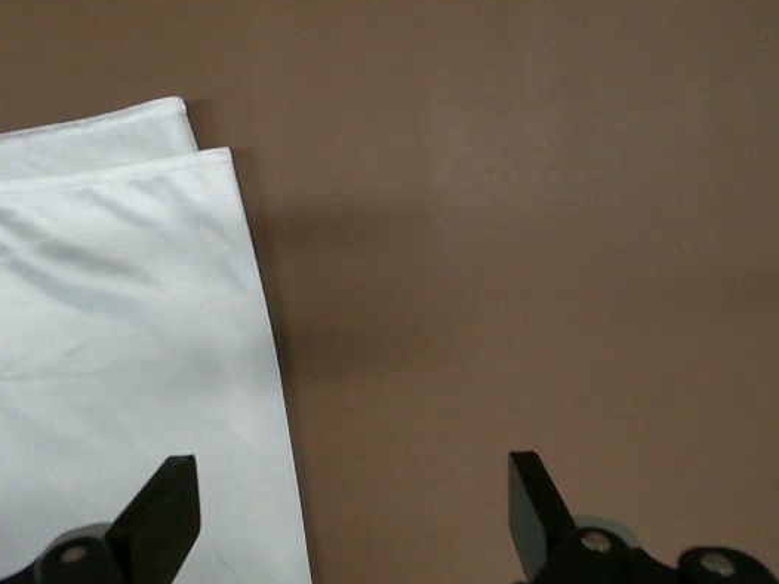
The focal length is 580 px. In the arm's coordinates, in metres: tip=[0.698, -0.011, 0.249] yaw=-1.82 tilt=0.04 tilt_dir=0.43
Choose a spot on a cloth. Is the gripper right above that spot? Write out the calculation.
Cloth: pixel (95, 343)
Going straight down, the gripper lands at: (382, 308)
Error right in the picture: about -0.210 m
Error up in the picture: about -0.023 m
Picture right, in the arm's axes = (cos(yaw), sin(yaw)) = (cos(-1.82), sin(-1.82)) = (-0.247, -0.969)
Picture up, in the arm's axes = (-sin(yaw), cos(yaw)) = (0.969, -0.247)
Move = error right * picture right + error up * picture up = -0.210 * (-0.247, -0.969) + (-0.023) * (0.969, -0.247) = (0.030, 0.209) m
New position = tip + move = (0.698, -0.011) + (0.030, 0.209) = (0.728, 0.198) m
Length of the move = sqrt(0.030^2 + 0.209^2) = 0.211 m
Lined up (within 0.02 m)? 0.211 >= 0.02, so no
